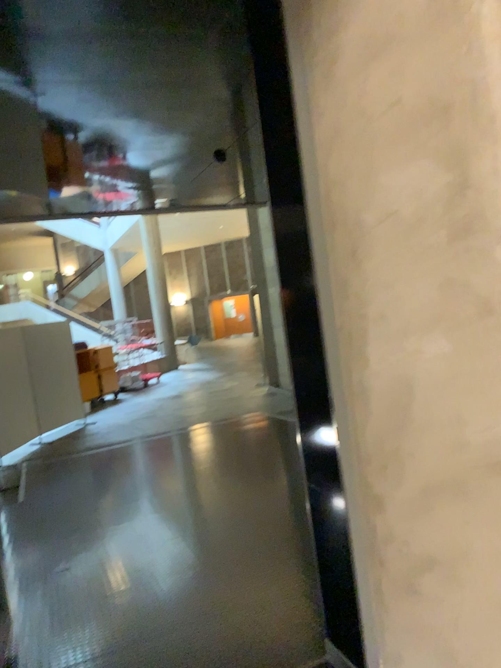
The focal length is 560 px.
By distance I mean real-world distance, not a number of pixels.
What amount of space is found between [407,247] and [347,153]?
1.17ft

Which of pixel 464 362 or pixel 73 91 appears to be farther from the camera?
pixel 73 91

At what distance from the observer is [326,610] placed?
2.22 metres

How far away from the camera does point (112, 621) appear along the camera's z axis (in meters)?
2.81

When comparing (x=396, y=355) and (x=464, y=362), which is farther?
(x=396, y=355)

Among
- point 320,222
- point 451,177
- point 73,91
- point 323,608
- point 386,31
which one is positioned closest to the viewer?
point 451,177

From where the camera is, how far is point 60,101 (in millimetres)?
2643

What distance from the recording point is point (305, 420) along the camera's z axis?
2.15 metres

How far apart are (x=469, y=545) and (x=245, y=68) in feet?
6.11

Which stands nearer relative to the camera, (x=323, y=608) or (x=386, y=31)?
(x=386, y=31)

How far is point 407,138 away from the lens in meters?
1.50

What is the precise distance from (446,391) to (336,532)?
745 mm

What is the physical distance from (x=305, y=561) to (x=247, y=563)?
32cm

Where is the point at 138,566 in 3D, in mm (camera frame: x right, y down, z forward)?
(-658, 1362, 3234)

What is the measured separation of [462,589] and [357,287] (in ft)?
3.01

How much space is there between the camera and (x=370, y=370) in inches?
68.0

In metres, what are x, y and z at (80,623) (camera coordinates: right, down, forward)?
(-0.87, 1.49, 2.85)

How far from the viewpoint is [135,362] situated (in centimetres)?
206

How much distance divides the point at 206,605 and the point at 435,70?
254 centimetres

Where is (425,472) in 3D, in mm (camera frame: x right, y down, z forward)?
(503, 406, 1611)

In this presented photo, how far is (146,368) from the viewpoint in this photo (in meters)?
2.07

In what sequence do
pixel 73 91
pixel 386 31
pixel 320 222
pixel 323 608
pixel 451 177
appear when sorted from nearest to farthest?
1. pixel 451 177
2. pixel 386 31
3. pixel 320 222
4. pixel 323 608
5. pixel 73 91

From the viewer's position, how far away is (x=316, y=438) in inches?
78.9
